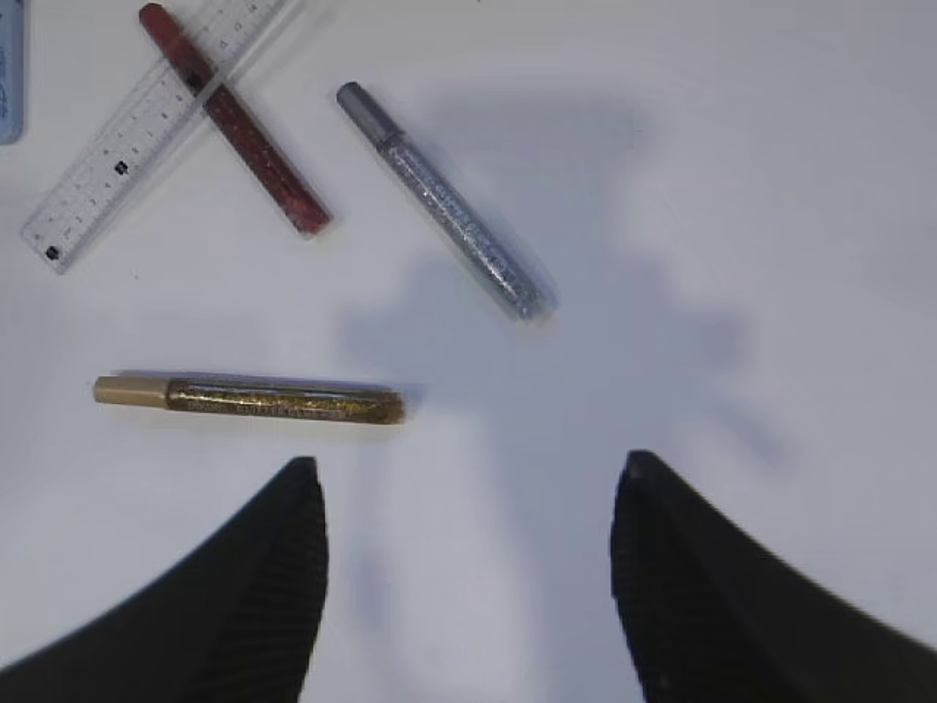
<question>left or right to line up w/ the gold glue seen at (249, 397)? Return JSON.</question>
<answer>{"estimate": "left"}</answer>
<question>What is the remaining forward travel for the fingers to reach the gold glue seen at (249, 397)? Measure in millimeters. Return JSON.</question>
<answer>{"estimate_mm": 160}</answer>
